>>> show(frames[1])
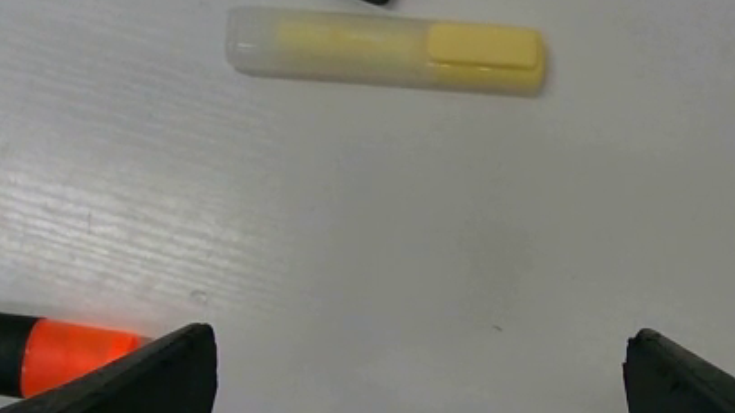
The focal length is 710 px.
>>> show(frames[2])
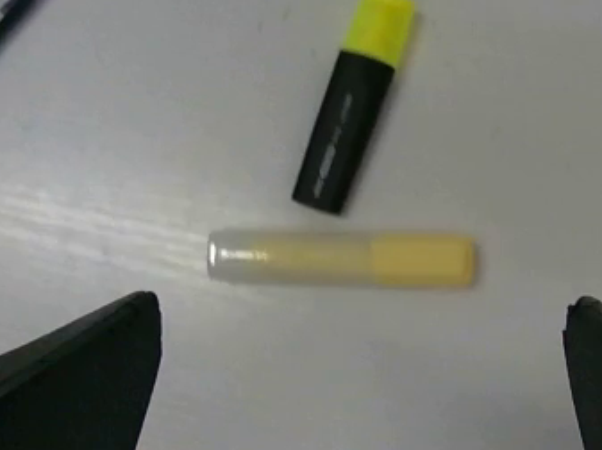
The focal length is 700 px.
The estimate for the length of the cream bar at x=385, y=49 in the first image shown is 0.121 meters.
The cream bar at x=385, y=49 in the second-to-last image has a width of 0.026 meters.
